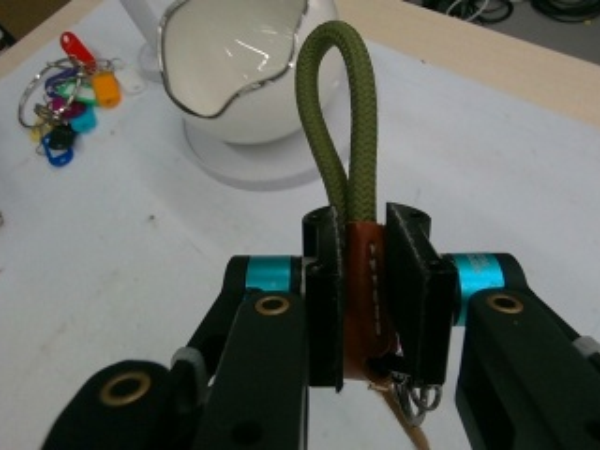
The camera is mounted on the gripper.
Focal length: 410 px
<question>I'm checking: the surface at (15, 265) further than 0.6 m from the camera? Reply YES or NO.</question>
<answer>NO.</answer>
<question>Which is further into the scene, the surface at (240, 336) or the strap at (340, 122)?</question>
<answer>The strap at (340, 122).</answer>
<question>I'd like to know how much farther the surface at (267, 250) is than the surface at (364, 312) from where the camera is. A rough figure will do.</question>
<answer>0.21 m.</answer>
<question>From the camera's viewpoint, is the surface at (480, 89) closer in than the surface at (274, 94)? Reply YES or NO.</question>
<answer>NO.</answer>
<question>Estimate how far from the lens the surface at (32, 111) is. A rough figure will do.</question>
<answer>0.43 m.</answer>
